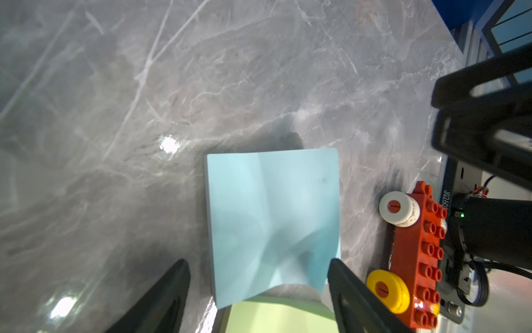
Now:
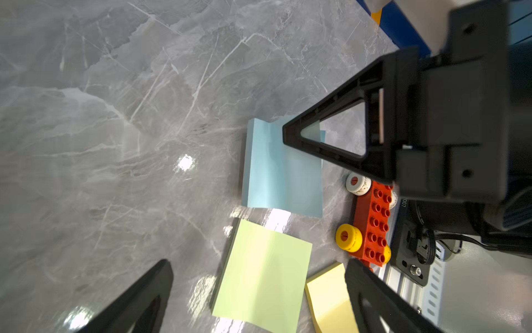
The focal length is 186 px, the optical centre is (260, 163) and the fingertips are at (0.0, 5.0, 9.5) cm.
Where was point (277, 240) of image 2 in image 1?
[291, 318]
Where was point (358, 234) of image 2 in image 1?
[404, 290]
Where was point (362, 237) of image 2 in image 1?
[409, 293]
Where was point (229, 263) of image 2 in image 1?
out of view
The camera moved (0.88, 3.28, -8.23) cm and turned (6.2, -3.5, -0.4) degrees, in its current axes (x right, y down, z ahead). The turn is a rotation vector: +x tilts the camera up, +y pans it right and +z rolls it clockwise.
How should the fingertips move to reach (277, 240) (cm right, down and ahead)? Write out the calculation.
Match in image 1: (291, 318)
Lens distortion: small
With the camera's turn undone = (291, 318) rotated by (-6.2, 3.5, 0.4) degrees = (306, 358)
Parallax in y = 358 − 240 = 118 px
Pixels from centre = 358 − 163 = 195 px
Depth = (focal length × move down − pixels from centre × move ahead) / parallax = (186 × 3.28 − 195 × (-8.23)) / 118 = (610.08 − (-1604.85)) / 118 = 2214.93 / 118 = 18.8 cm
Right of the camera ≈ 1.7 cm
Down from the camera ≈ 7.2 cm
From the fingertips = (right, down, depth) − fingertips = (1.7, 7.2, 18.8) − (0.0, 5.0, 9.5) = (1.7, 2.2, 9.3) cm
Between the fingers? no
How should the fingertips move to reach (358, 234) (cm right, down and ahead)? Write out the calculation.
Match in image 1: (404, 290)
Lens distortion: small
With the camera's turn undone = (404, 290) rotated by (-6.2, 3.5, 0.4) degrees = (436, 332)
Parallax in y = 332 − 234 = 98 px
Pixels from centre = 332 − 163 = 169 px
Depth = (focal length × move down − pixels from centre × move ahead) / parallax = (186 × 3.28 − 169 × (-8.23)) / 98 = (610.08 − (-1390.87)) / 98 = 2000.95 / 98 = 20.4 cm
Right of the camera ≈ 10.8 cm
Down from the camera ≈ 7.3 cm
From the fingertips = (right, down, depth) − fingertips = (10.8, 7.3, 20.4) − (0.0, 5.0, 9.5) = (10.8, 2.3, 10.9) cm
Between the fingers? no
